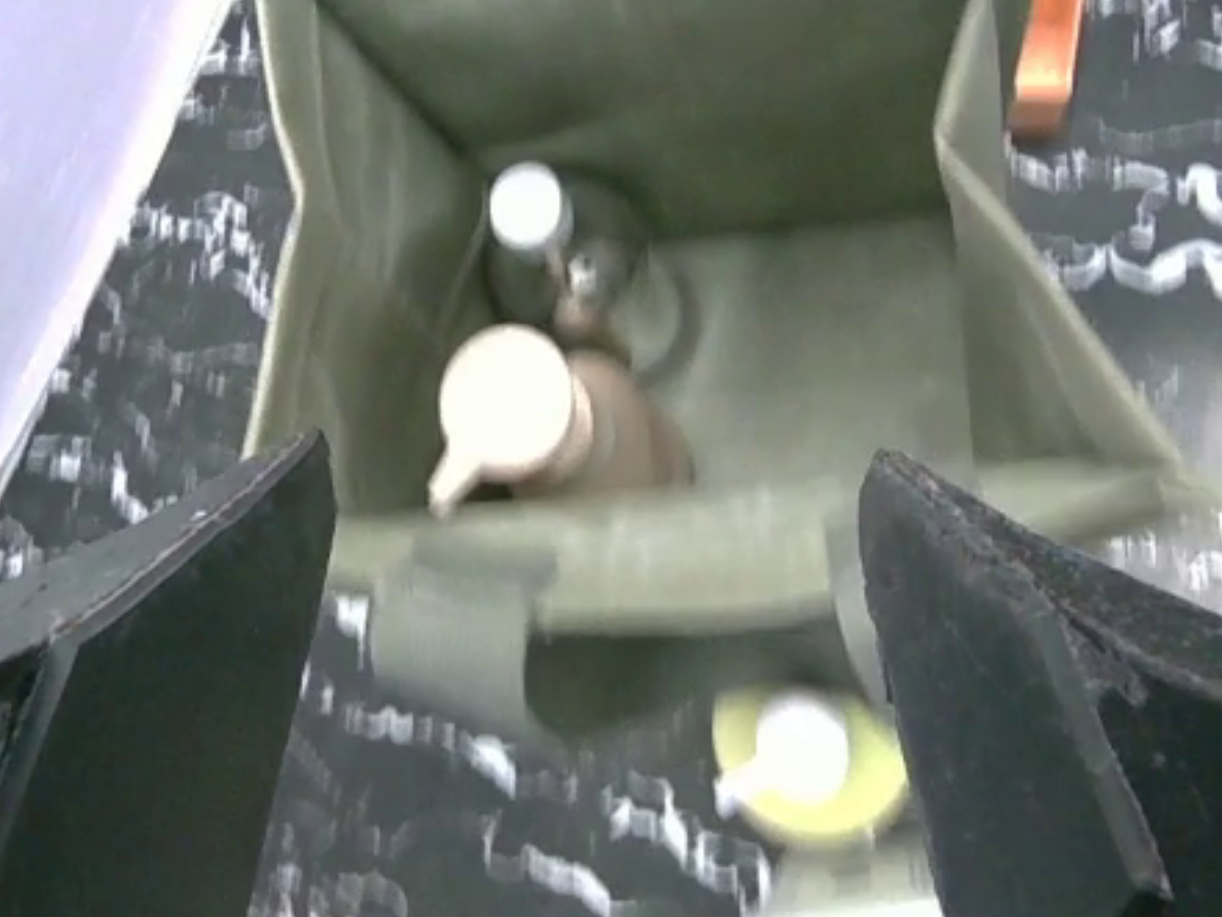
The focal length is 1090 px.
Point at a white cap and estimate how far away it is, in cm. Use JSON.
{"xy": [527, 200], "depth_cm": 43.7}
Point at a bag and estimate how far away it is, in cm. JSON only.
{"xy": [774, 54], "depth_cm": 40.3}
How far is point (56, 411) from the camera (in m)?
0.668
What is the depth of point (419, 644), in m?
0.270
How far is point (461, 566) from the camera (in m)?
0.275
